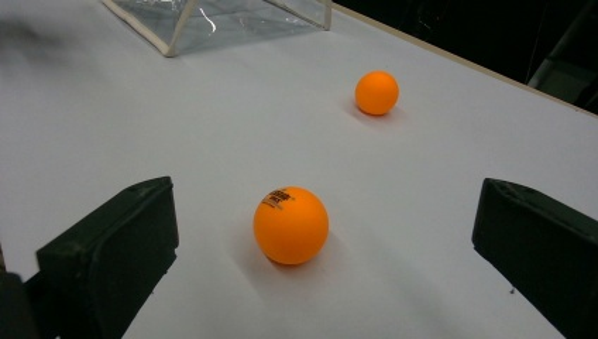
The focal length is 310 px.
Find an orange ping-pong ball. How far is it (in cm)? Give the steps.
Pixel: (291, 215)
Opposite edges: (291, 187), (291, 263)
Apparent size = 263 - 187 = 76 px
True size: about 3.7 cm
Distance from the camera = focal length * true size / apparent size = 310 * 3.7 / 76 = 15.1 cm
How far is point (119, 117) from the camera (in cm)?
24.0
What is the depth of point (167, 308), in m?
0.14
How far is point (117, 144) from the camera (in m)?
0.22
